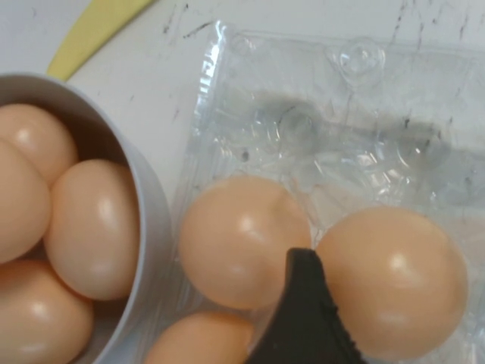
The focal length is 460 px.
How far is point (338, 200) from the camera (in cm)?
17.1
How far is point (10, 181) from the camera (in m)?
0.133
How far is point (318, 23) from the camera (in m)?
0.184
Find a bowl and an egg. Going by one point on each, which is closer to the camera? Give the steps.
Bowl: pixel (98, 139), depth: about 18.7 cm
Egg: pixel (92, 239), depth: about 15.4 cm
Compare the depths: 15.4 < 18.7
Answer: egg
